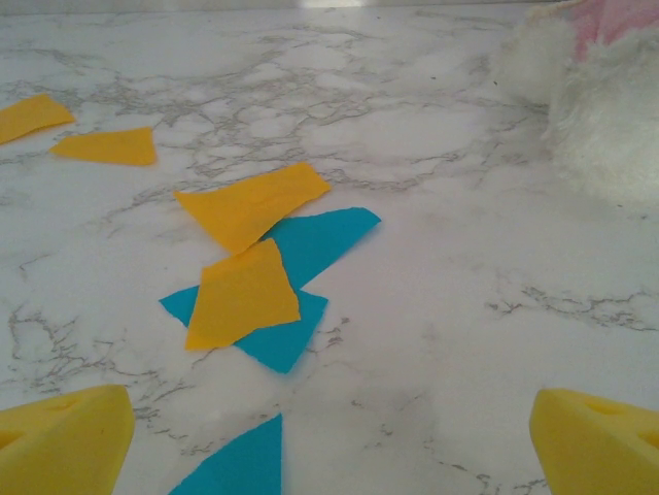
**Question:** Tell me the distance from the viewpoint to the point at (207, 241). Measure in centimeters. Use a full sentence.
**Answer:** The point at (207, 241) sits 20.4 centimeters from the camera.

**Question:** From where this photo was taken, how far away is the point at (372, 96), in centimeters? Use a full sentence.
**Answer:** Seen from the camera, the point at (372, 96) lies at a depth of 29.0 centimeters.

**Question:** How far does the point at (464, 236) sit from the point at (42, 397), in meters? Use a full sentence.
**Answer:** A string stretched from the point at (42, 397) to the point at (464, 236) would measure 0.197 meters.

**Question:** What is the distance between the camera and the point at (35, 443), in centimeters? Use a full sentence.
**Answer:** The camera sees the point at (35, 443) at a depth of 6.8 centimeters.

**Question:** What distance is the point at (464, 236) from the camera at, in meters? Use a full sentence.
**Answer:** Along the camera's viewing axis, the point at (464, 236) is 0.206 meters out.

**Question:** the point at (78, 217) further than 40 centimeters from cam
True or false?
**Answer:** False.

